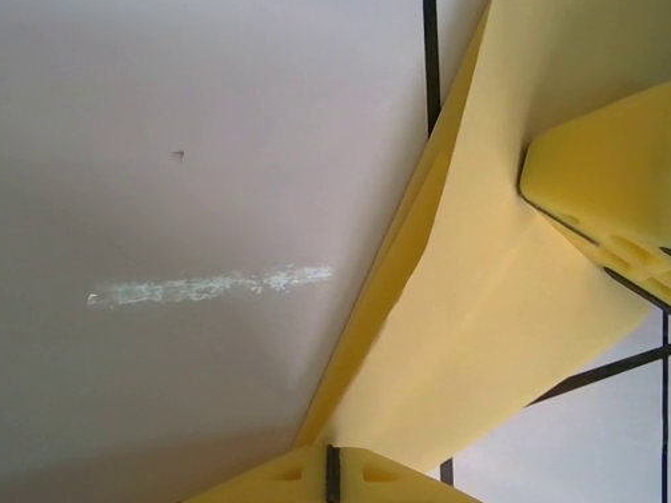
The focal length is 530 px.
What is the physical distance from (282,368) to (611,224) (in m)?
0.071

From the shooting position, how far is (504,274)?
0.411ft

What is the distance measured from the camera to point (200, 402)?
0.085 m

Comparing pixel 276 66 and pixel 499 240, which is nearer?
pixel 276 66

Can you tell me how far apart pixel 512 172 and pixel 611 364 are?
70mm

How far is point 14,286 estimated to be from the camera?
70 millimetres

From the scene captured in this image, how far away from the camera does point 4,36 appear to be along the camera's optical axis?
70 millimetres

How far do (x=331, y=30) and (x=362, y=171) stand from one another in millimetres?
26

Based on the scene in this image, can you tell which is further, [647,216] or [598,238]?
[598,238]

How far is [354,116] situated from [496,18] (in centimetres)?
4.8

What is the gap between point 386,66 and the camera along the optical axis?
0.348 feet

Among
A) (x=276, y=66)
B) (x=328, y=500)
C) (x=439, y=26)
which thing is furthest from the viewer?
(x=439, y=26)

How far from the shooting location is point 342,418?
0.099 metres

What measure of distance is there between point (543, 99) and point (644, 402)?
0.102 meters

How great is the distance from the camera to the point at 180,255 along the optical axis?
0.083 meters

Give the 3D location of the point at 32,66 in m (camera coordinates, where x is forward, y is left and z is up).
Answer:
(0.072, 0.041, 0.025)

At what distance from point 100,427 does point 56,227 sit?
30 mm

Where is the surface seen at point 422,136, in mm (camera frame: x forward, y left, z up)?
(111, -18, 24)

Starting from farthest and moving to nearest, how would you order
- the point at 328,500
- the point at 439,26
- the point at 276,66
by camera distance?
1. the point at 439,26
2. the point at 276,66
3. the point at 328,500

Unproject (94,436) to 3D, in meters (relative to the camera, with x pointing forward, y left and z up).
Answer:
(0.075, 0.036, -0.027)

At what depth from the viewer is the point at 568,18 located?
138mm

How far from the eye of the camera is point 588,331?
146 millimetres
